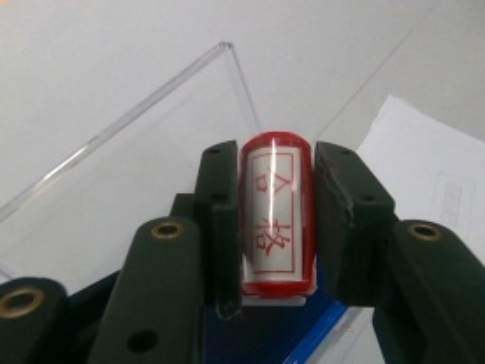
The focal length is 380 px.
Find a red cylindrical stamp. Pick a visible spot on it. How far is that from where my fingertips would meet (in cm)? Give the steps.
Where the fingertips would meet: pixel (266, 194), depth ≈ 10.8 cm
Red cylindrical stamp: pixel (276, 190), depth ≈ 10.6 cm
Ahead = object depth - fingertip depth = 10.6 - 10.8 = -0.2 cm
Right of the fingertips ≈ 0.3 cm
Down from the fingertips ≈ -0.1 cm
Distance = sqrt(ahead^2 + right^2 + down^2) = sqrt((-0.2)^2 + 0.3^2 + (-0.1)^2) = 0.4 cm
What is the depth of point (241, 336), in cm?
19.2
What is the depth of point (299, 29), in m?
0.311
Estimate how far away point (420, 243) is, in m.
0.075
